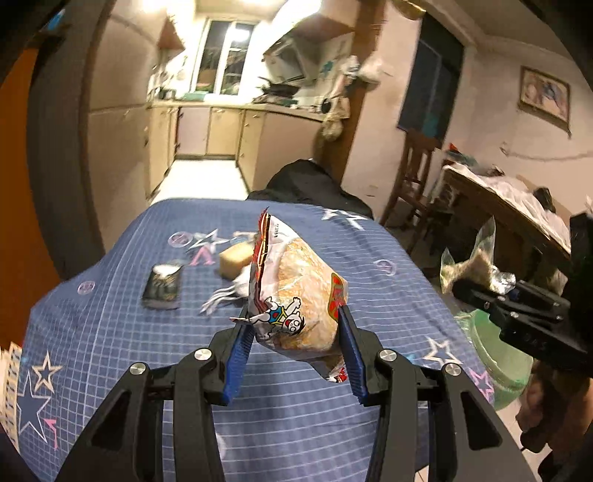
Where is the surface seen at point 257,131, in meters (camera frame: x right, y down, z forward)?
(-0.312, -0.951, 1.582)

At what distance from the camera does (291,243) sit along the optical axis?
0.110 meters

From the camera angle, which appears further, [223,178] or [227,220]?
[223,178]

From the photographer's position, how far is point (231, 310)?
26.7cm

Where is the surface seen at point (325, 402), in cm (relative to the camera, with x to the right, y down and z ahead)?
(2.9, 15.2, 19.5)

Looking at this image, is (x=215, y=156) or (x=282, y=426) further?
(x=215, y=156)

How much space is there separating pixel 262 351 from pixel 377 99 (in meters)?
1.667

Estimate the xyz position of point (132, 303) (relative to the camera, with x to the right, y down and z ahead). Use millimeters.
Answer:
(-208, 64, 228)

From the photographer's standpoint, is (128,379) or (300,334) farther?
(300,334)

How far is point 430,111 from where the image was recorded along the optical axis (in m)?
1.528

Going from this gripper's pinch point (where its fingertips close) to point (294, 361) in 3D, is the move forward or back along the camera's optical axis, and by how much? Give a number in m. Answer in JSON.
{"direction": "forward", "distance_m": 0.101}

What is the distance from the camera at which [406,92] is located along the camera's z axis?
1295 mm

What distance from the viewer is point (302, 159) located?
5.226 ft

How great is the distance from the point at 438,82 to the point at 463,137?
650 mm

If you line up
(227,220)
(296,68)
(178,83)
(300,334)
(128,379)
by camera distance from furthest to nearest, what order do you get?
1. (178,83)
2. (296,68)
3. (227,220)
4. (300,334)
5. (128,379)

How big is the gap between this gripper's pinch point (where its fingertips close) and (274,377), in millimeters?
125

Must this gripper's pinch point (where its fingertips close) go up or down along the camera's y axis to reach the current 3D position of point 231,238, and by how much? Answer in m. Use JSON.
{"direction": "up", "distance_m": 0.061}

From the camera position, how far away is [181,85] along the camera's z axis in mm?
2326

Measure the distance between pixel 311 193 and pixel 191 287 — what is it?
1130mm

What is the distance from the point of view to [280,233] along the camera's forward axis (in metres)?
0.112

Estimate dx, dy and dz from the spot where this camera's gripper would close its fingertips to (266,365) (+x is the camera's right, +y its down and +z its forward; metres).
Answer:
(-0.032, 0.084, 0.089)

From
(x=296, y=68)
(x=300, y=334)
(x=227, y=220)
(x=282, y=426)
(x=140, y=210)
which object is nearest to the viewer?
(x=300, y=334)

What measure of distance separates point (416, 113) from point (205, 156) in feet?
8.571

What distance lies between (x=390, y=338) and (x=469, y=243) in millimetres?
1379

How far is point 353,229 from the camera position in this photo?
1.709 ft

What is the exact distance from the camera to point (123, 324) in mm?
201

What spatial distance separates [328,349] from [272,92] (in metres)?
2.346
